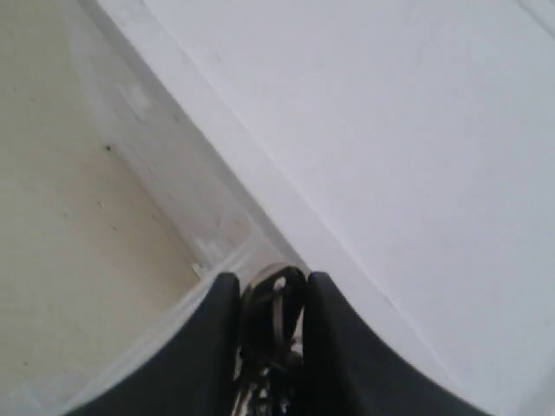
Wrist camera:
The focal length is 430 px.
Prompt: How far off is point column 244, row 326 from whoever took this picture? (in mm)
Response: Somewhere near 87 mm.

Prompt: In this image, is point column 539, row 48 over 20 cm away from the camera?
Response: Yes

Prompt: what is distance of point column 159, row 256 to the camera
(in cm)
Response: Somewhere near 39.8 cm.

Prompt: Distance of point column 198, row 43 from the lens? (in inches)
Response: I'd estimate 9.0 in.

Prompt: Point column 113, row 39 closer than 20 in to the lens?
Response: Yes

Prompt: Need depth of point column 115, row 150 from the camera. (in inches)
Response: Maybe 16.6 in.

